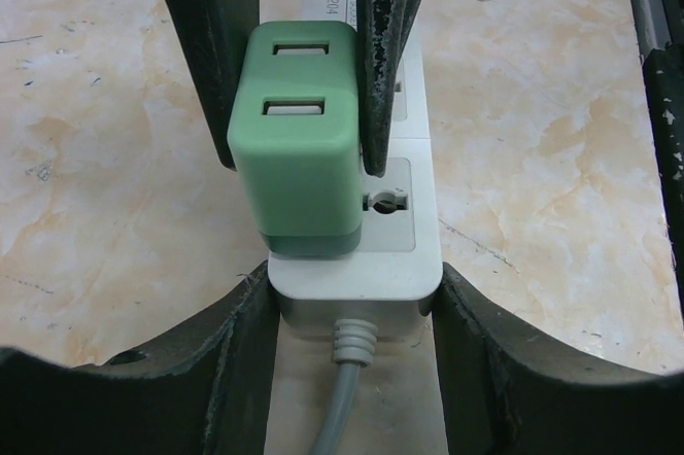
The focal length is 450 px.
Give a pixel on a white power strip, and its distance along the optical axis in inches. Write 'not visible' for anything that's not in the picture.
[355, 279], 4.7 inches
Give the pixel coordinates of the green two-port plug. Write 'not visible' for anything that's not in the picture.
[303, 170]
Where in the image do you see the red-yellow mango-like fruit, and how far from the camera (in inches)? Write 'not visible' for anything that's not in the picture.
not visible
